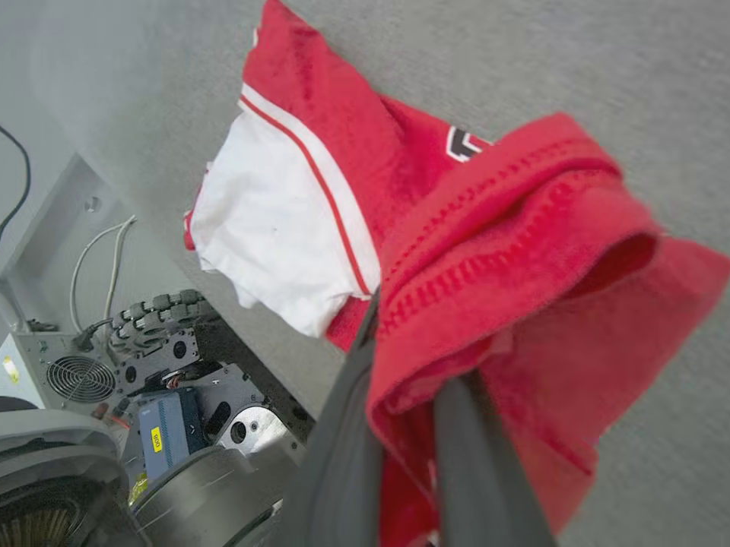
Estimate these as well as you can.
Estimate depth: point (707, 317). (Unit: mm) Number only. 140
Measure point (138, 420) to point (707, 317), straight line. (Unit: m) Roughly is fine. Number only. 0.64
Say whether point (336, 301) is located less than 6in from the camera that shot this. Nope.
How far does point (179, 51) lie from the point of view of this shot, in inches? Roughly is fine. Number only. 12
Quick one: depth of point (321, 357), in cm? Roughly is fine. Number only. 23
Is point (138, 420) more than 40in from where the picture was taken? Nope.
